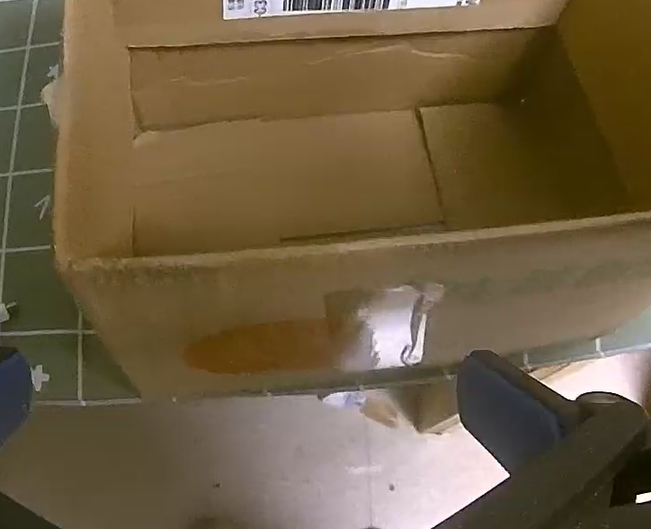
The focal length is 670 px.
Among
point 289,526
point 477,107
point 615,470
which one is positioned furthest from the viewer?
point 289,526

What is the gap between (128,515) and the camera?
0.978 metres

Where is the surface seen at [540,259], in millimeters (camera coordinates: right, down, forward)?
(73, -1, 219)

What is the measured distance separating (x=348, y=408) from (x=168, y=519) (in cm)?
34.0

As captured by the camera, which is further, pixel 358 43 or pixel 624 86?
pixel 358 43

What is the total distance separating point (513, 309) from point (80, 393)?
0.217 meters

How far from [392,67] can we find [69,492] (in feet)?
2.951

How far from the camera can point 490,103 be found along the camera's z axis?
406 millimetres

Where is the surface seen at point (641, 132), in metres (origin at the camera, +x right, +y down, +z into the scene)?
(0.153, -0.059, 0.291)

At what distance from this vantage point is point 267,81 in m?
0.353

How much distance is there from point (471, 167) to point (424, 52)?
0.256ft

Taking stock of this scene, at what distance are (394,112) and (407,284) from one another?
0.686ft

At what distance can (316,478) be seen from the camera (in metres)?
1.035

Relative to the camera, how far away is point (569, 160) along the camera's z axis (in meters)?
0.357

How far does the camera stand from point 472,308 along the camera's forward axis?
253 mm

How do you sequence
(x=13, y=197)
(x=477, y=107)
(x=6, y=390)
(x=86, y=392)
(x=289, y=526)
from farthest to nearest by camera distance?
(x=289, y=526) > (x=477, y=107) > (x=13, y=197) > (x=86, y=392) > (x=6, y=390)

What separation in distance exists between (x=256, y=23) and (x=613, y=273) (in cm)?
19.6

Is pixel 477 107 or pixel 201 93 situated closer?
pixel 201 93

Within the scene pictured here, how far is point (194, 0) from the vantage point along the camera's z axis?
284 millimetres

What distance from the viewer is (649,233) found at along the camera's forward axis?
8.46 inches

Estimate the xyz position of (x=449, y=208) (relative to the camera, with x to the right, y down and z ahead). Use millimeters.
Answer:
(72, -32, 383)

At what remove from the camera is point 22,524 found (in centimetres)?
6.4

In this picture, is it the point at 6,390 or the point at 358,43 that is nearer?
the point at 6,390
